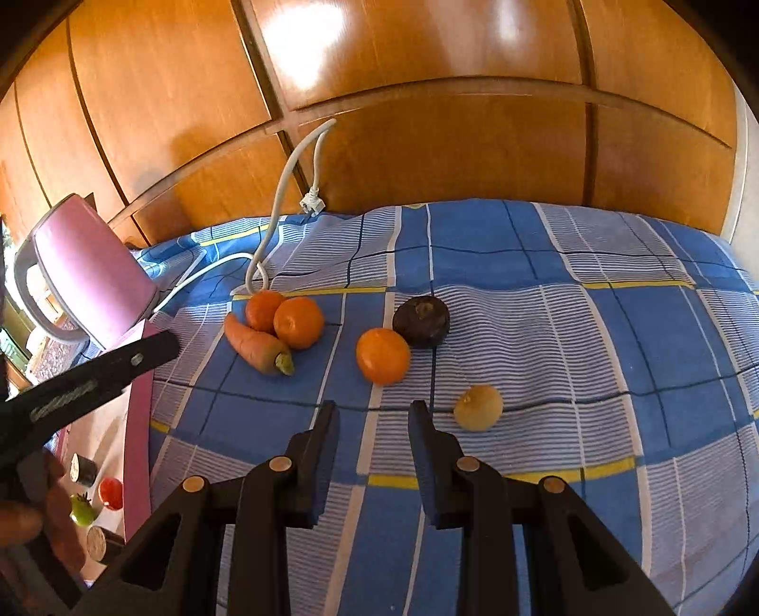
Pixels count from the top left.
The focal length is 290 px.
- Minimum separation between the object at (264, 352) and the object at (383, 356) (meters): 0.049
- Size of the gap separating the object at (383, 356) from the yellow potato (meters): 0.039
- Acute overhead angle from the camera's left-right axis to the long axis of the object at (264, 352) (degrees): 34
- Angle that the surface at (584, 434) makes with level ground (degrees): 0
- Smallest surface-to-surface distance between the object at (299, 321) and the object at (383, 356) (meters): 0.043
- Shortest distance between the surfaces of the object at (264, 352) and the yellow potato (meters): 0.113
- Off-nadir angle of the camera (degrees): 46
